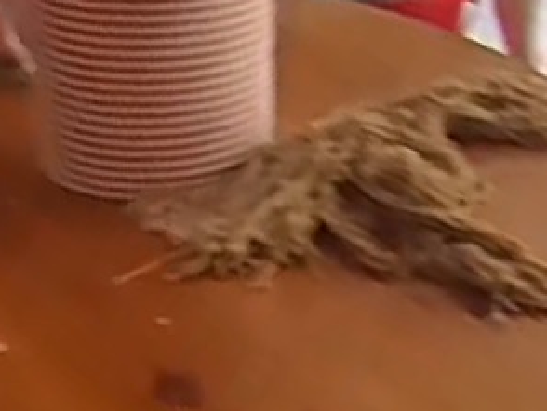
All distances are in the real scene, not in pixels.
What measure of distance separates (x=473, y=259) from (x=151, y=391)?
0.215 meters

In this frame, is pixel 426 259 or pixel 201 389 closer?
pixel 201 389

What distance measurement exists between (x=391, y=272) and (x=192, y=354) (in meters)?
0.148

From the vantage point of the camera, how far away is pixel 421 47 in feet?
4.038

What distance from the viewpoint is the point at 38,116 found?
2.964ft

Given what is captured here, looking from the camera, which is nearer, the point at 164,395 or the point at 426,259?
the point at 164,395

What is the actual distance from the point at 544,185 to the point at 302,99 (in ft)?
1.523

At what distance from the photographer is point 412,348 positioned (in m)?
0.656

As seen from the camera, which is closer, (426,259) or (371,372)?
(371,372)

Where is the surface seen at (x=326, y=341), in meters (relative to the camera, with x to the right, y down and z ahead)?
(0.029, 0.073, 0.663)

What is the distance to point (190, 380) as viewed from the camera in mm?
636

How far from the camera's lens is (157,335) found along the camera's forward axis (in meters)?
0.682

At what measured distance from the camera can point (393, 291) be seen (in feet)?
2.395

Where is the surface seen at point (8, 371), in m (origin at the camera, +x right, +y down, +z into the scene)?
(-0.135, 0.085, 0.652)

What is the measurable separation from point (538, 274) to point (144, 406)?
0.818 feet

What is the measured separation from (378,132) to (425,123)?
5.1 cm

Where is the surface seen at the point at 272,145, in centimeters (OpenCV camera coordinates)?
(0.0, -4.1, 85.7)

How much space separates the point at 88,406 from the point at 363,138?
0.340m

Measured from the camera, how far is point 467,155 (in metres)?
0.919

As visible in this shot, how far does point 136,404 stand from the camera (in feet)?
2.038

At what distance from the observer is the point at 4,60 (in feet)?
3.368
